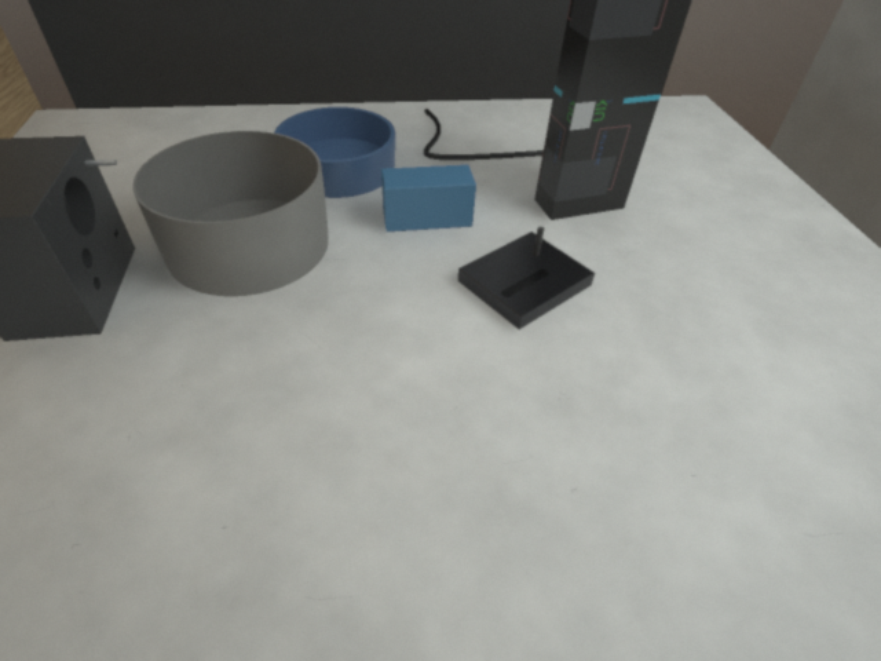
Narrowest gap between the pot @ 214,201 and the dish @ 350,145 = 0.019 metres
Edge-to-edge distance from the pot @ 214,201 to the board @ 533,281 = 0.122 metres
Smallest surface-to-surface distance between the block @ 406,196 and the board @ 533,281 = 0.051 metres
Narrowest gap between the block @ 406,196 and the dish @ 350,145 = 0.035 metres
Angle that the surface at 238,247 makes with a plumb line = 1 deg
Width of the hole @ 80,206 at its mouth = 0.042 metres
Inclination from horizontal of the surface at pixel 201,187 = 88 deg
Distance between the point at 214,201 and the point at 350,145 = 0.172 metres
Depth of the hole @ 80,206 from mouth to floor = 0.018 metres
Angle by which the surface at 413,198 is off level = 90 deg
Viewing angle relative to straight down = 44 deg
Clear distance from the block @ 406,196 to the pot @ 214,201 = 0.052 metres
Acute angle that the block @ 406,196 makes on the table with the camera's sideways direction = 9 deg
